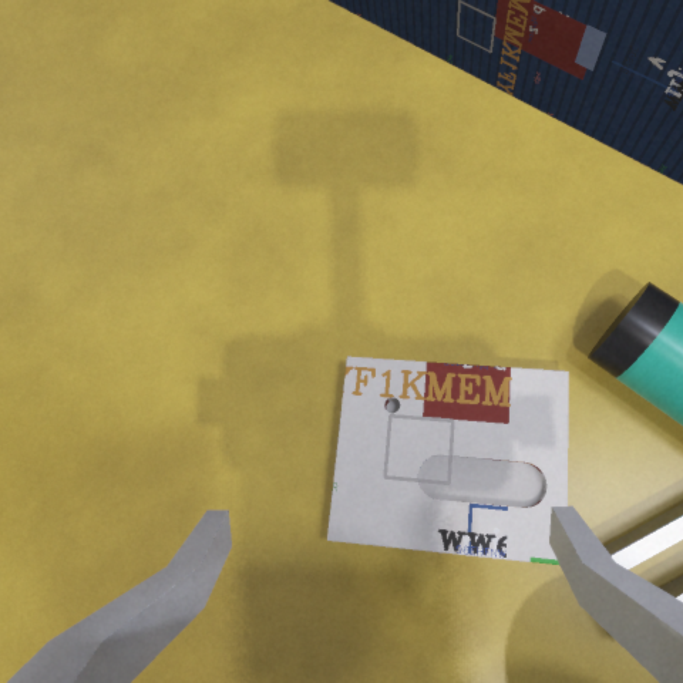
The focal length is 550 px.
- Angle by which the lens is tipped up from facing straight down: 18°
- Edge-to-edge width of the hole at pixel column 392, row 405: 0.007 meters
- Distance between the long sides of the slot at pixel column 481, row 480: 0.020 meters
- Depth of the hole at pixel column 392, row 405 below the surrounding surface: 0.009 meters
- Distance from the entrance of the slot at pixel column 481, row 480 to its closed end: 0.006 meters
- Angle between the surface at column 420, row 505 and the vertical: 90°
